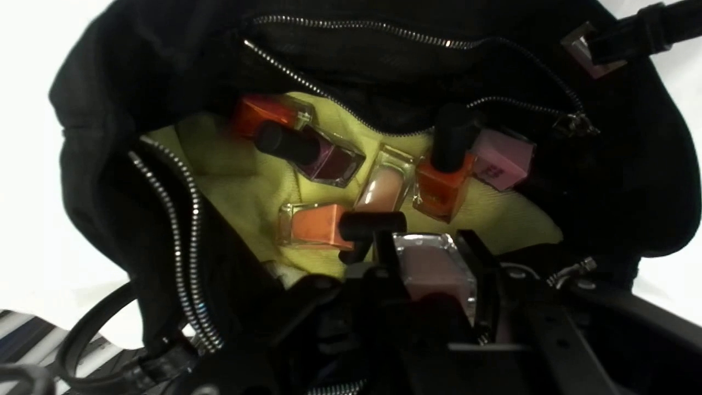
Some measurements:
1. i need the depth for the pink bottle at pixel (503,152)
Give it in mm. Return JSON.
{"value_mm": 231}
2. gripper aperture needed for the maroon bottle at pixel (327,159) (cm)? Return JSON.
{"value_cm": 3}
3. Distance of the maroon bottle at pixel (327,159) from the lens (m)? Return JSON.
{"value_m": 0.23}
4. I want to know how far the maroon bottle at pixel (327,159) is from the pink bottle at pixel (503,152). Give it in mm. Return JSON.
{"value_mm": 101}
